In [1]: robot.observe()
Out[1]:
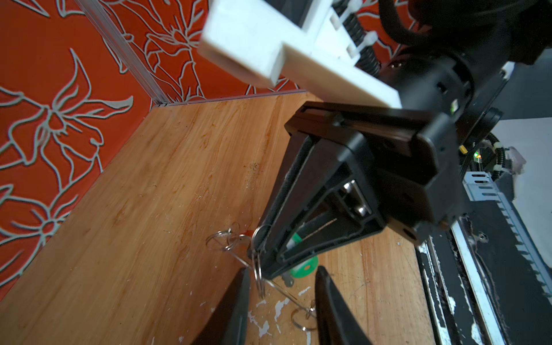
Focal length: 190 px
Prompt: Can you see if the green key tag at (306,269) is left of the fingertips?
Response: no

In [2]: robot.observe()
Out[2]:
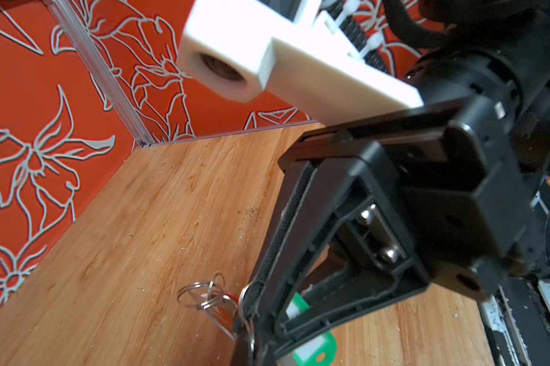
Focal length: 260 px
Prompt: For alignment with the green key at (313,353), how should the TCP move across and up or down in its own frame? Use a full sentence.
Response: The end effector points straight at the green key at (313,353) after shifting 2.9 cm right and 2.9 cm down.

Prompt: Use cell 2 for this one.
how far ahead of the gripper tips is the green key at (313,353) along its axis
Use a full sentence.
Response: Along the gripper's pointing direction, the green key at (313,353) lies ahead of the fingertips by 1.6 cm.

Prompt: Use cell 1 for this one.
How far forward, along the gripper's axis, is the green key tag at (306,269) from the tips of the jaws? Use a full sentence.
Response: The approach depth from the fingertips to the green key tag at (306,269) is about 3.0 cm.

